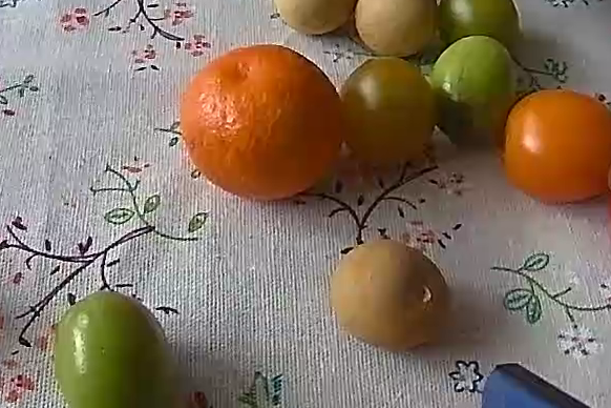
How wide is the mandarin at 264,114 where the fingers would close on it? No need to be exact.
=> 4 cm
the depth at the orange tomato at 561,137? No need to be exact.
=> 20 cm
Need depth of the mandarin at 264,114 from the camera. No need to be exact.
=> 19 cm
